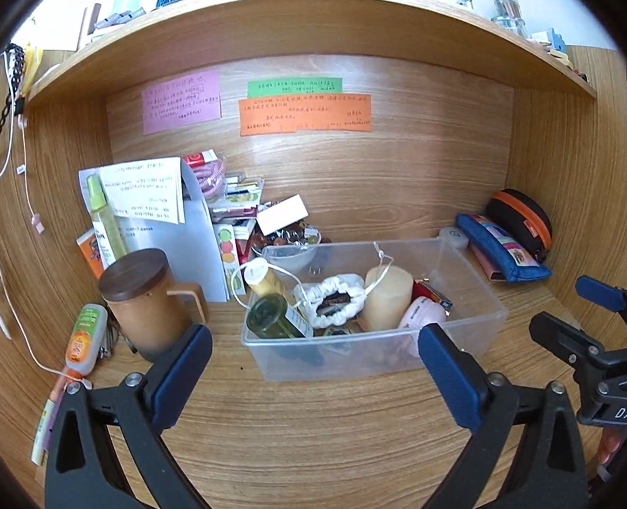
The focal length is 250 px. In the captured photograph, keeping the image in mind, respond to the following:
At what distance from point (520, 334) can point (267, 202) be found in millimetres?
431

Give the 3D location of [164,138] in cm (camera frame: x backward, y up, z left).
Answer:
(-33.7, 19.6, 25.2)

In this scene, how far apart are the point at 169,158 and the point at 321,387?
0.275m

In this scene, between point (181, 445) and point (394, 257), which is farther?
point (394, 257)

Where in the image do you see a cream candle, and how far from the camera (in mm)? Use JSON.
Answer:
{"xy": [387, 297], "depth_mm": 247}

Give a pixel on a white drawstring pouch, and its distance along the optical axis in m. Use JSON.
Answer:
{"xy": [336, 297], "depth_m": 0.257}

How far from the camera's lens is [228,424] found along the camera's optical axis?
0.189 m

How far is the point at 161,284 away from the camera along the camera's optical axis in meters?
0.218

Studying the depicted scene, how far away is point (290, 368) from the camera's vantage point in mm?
218

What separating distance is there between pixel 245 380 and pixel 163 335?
10.2 centimetres

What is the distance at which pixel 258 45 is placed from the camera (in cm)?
23.0

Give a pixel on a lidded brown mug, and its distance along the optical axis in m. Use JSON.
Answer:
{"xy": [148, 301], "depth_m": 0.206}

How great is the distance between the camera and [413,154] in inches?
15.30

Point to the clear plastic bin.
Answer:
[373, 355]

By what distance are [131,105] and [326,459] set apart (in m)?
0.560

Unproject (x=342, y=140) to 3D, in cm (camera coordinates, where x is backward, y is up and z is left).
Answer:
(-37.3, 18.3, -4.6)

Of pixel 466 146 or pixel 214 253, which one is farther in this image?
pixel 466 146

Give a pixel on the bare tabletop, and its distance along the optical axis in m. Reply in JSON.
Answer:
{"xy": [316, 432], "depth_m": 0.185}

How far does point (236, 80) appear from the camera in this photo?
0.306 metres

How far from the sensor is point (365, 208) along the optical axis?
43.4 centimetres

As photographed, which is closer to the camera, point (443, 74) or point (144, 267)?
point (144, 267)

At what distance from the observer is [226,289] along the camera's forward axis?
1.126 ft
